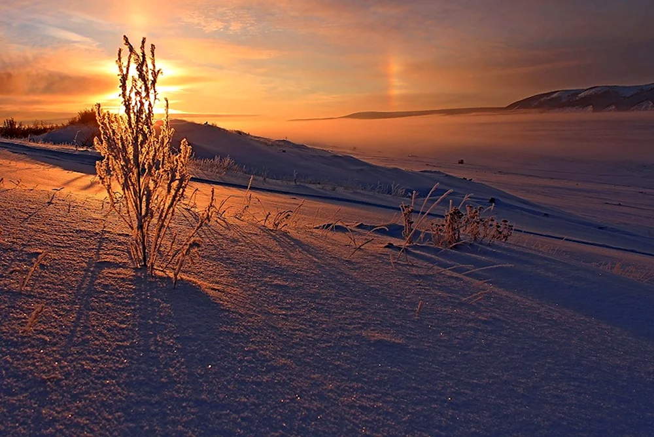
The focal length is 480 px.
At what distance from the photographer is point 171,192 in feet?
7.35

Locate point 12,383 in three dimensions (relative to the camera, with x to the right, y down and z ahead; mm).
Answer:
(-801, 419, 1210)

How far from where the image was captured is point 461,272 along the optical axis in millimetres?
2703

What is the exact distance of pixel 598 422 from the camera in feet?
4.39

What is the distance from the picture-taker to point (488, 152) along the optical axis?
34125 millimetres

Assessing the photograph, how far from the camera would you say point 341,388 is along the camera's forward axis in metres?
1.37

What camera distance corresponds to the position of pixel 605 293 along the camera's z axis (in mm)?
2578

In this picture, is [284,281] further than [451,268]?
No

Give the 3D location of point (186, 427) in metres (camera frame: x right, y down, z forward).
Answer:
(-0.34, 0.50, 1.14)

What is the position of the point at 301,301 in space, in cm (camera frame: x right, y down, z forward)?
(-10, 33, 192)

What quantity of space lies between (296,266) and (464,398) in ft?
3.74

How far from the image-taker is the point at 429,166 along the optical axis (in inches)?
859

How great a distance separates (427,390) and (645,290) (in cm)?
209

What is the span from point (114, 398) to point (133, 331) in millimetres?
330

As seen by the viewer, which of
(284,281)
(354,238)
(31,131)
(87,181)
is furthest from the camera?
(31,131)

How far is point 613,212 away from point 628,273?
8.26 meters

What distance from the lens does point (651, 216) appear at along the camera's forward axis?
10500mm

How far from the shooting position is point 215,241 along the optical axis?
262 centimetres

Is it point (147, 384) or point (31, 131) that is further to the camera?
point (31, 131)

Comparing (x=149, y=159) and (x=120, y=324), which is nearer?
(x=120, y=324)

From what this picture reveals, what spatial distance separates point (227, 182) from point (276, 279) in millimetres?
4942

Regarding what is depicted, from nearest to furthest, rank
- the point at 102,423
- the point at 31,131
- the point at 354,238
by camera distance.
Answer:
the point at 102,423, the point at 354,238, the point at 31,131

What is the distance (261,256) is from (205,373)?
112cm
